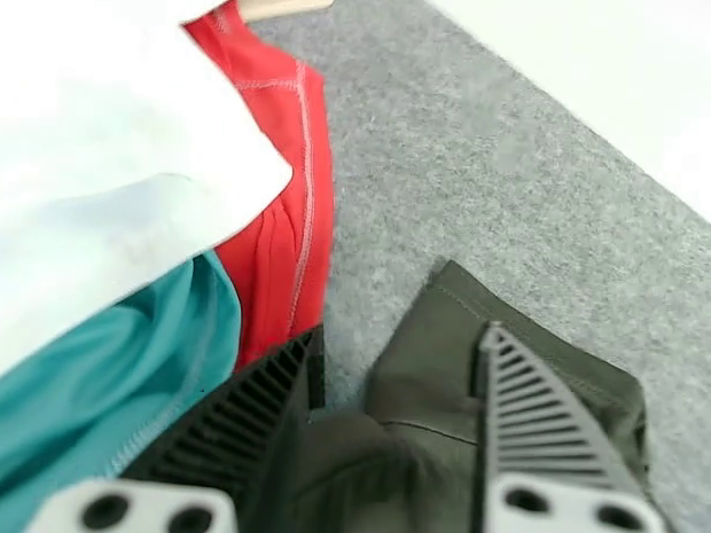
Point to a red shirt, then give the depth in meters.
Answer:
[276,218], 0.217 meters

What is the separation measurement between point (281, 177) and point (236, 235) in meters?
0.04

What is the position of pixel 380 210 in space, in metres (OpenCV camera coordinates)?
(0.012, -0.028, 0.255)

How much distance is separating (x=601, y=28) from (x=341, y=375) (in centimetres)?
29.0

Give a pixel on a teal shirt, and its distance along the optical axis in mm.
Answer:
(88, 379), 144 mm

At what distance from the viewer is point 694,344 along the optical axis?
10.87 inches

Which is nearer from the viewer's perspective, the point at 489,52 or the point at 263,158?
the point at 263,158

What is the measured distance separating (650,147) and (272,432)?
1.113 feet

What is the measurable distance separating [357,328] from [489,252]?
0.09 metres

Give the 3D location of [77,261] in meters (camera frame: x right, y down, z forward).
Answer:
(-0.080, -0.001, 0.149)

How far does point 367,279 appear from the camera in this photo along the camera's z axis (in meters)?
0.23

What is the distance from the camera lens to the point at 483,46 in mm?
340

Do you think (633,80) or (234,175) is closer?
(234,175)

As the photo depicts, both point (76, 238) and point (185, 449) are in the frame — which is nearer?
point (185, 449)

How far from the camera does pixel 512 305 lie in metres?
0.25

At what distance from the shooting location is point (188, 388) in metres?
0.16

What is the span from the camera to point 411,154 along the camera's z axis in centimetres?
28.0

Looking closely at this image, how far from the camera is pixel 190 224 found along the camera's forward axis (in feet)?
0.58

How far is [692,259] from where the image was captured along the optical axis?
0.30 m
